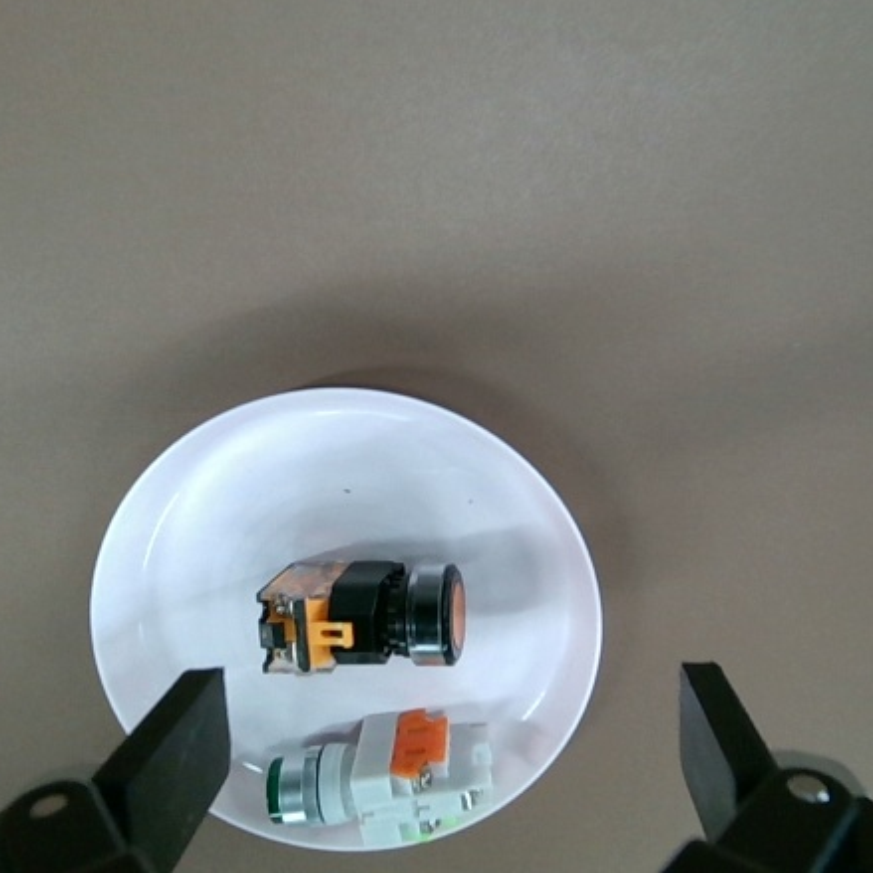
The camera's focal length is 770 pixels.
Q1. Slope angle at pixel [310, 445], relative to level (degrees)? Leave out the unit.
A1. 2

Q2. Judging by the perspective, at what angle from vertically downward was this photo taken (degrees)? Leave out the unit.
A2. 16

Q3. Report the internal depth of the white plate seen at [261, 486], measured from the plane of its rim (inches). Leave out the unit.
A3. 0.7

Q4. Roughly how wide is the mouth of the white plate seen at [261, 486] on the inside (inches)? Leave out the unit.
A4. 7.1

